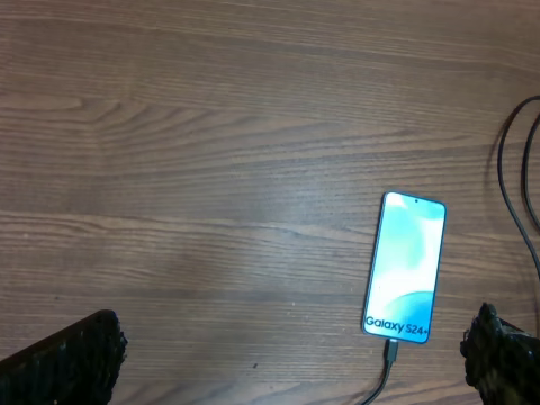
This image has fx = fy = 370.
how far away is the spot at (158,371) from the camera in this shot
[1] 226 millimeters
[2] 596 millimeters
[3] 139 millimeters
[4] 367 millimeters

4

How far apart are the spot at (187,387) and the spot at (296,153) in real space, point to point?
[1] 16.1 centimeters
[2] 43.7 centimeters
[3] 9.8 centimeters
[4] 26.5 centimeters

4

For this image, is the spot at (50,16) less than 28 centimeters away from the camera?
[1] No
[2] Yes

1

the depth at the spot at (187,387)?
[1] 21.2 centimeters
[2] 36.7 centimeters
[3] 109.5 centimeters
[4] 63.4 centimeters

2

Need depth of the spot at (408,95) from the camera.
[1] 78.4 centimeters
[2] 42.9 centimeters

2

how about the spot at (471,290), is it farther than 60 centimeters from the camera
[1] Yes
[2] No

2

